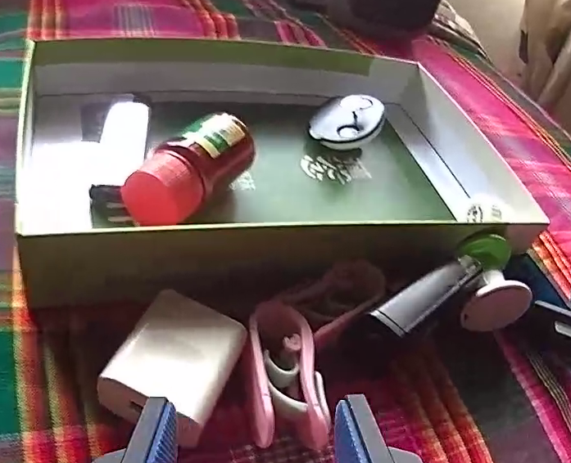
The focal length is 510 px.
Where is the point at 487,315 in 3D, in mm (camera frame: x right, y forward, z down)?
(89, 206, 35)

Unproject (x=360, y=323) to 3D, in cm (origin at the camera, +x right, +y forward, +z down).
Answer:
(2.6, 17.5, 3.2)

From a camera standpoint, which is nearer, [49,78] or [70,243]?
[70,243]

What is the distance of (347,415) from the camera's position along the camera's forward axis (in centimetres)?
10.5

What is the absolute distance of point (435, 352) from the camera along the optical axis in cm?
19.8

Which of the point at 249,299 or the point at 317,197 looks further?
the point at 317,197

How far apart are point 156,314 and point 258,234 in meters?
0.043

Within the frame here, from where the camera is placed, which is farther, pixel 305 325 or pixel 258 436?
pixel 305 325

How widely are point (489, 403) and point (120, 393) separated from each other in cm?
14.4

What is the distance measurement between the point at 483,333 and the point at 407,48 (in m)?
0.347

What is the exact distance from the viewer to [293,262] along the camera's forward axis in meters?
0.185

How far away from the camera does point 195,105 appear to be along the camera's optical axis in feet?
0.893

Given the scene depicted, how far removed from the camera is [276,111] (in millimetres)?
289

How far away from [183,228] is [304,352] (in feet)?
0.180

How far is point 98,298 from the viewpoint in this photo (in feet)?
0.547

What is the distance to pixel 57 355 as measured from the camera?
0.489 ft

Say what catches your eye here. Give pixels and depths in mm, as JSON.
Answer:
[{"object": "pink clip", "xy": [287, 379], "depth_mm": 152}, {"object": "beige power bank", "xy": [177, 363], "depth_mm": 139}, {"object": "shallow green box", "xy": [59, 84], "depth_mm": 245}, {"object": "red-capped bottle", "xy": [190, 170], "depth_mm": 187}]

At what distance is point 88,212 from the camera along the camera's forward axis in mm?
196
